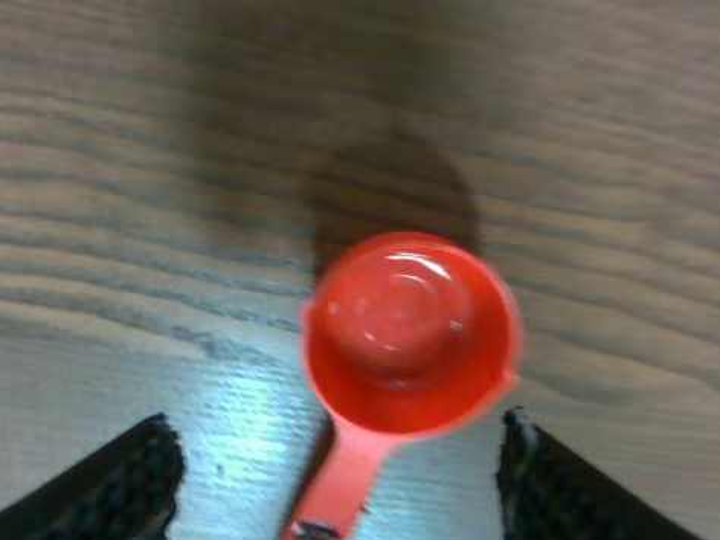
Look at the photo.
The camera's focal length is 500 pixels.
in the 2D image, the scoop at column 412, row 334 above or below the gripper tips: above
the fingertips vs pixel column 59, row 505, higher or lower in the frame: higher
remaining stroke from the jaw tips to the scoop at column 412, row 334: 7.6 centimeters
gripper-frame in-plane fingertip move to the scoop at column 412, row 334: 2.4 centimeters to the right and 2.3 centimeters down
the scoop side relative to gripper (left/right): right
